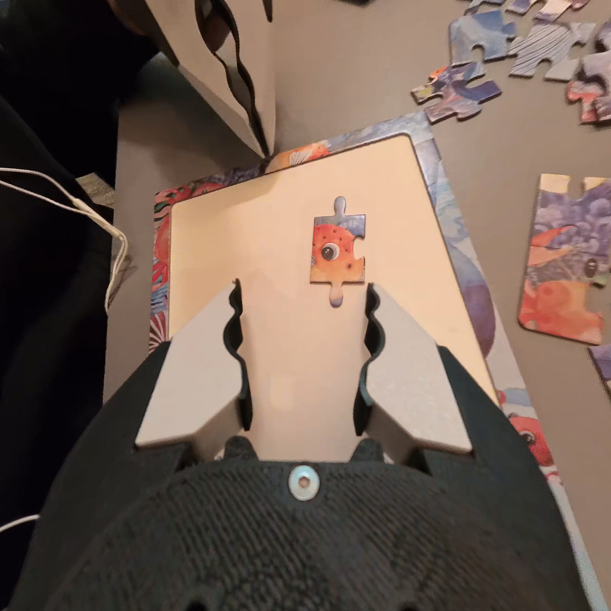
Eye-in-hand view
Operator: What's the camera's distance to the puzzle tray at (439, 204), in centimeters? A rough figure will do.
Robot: About 16 cm from the camera.
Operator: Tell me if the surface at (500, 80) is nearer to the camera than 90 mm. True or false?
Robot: false
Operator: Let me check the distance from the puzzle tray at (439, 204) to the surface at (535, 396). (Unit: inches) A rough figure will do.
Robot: About 5 in apart.
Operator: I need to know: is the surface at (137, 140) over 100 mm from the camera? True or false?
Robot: true
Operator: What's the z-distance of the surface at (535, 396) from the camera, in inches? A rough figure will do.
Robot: It's 5 in away.
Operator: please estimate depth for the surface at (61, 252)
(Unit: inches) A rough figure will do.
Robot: 8 in.
